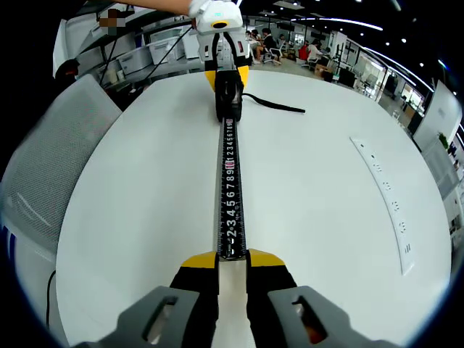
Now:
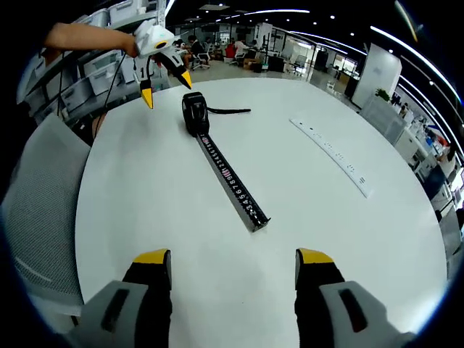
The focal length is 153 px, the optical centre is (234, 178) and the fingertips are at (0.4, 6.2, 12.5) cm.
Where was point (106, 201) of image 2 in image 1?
[111, 170]
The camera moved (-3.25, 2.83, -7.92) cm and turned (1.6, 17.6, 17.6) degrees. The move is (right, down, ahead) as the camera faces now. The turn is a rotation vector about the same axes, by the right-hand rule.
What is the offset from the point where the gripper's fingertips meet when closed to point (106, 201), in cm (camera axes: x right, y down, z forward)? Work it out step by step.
Match in image 1: (111, 170)
Lens distortion: too large to triangulate
Depth by eye ≈ 20.3 cm
Right of the camera ≈ -23.1 cm
Down from the camera ≈ 4.2 cm
From the fingertips = (right, down, depth) - fingertips = (-23.1, 4.2, 20.3) - (0.4, 6.2, 12.5) = (-23.5, -2.0, 7.8) cm
Between the fingers? no
